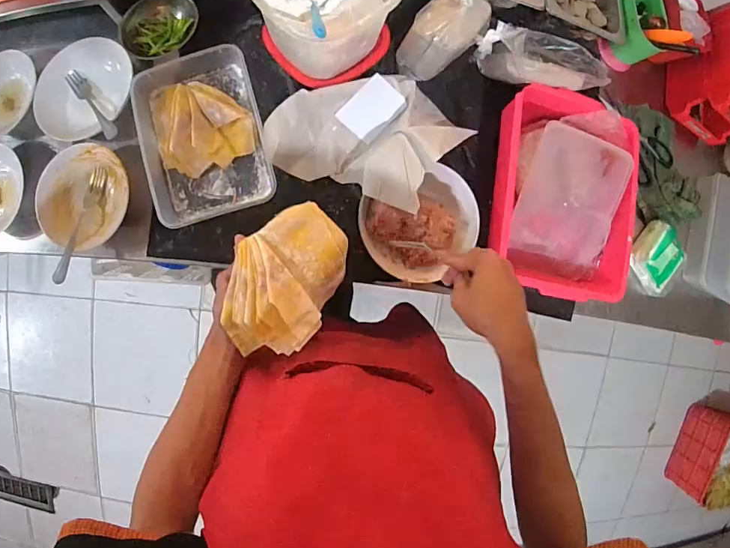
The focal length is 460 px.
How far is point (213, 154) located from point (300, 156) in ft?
0.403

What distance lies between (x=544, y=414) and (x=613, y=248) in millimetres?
373

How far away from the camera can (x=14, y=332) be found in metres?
1.409

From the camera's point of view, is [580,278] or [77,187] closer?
[77,187]

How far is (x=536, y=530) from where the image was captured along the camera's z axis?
410 mm

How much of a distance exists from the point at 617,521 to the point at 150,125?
93.97 inches

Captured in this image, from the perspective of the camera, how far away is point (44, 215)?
0.567m

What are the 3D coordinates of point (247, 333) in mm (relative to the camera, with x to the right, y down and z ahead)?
(-137, 68, 526)

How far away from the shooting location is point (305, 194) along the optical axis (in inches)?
25.80

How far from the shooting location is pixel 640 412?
1.797 metres

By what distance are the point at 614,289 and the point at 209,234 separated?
2.025 feet

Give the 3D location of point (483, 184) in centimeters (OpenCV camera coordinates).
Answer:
(18.6, -14.3, 70.1)

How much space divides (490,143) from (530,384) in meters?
0.421

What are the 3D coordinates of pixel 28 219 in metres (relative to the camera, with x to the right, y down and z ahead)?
(-0.536, -0.109, 0.599)

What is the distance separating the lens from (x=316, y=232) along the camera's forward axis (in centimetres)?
53.4

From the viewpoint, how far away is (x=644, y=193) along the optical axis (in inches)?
29.39

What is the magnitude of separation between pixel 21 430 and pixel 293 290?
171.0 cm

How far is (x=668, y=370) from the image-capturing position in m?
1.839

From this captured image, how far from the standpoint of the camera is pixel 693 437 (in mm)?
1753
